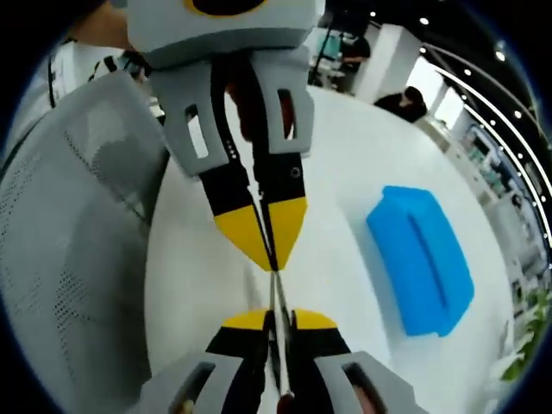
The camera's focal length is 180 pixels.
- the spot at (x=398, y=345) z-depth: 13 cm
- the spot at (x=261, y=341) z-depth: 7 cm
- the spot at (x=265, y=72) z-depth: 7 cm
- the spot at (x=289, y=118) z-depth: 8 cm
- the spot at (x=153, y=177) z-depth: 20 cm
